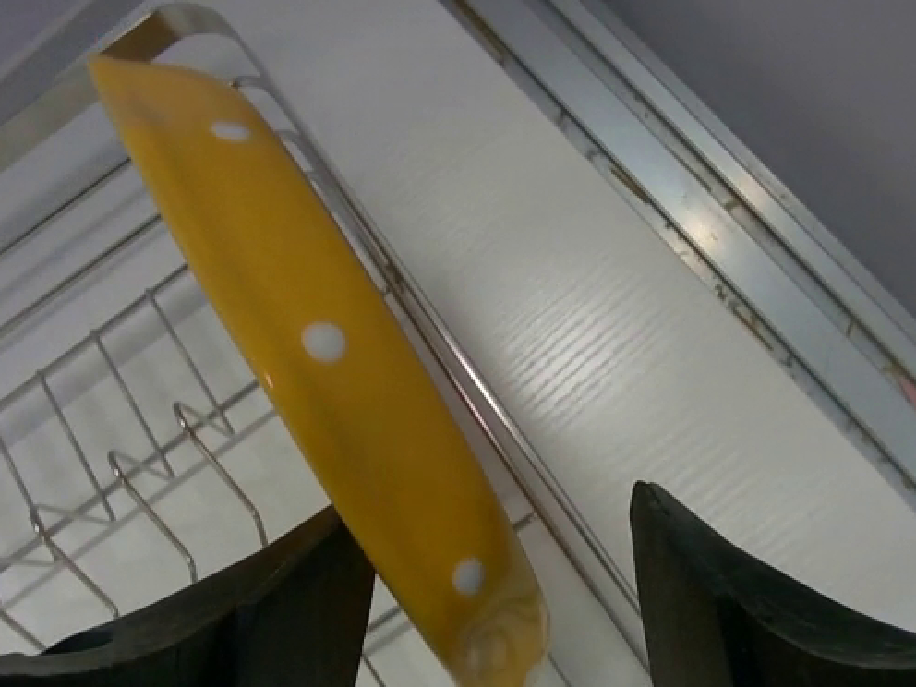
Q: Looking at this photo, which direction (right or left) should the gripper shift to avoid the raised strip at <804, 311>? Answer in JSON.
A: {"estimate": "left"}
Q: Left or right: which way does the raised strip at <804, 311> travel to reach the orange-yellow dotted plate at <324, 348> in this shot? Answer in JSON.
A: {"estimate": "left"}
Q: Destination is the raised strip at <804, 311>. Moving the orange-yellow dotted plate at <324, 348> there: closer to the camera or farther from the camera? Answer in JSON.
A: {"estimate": "farther"}
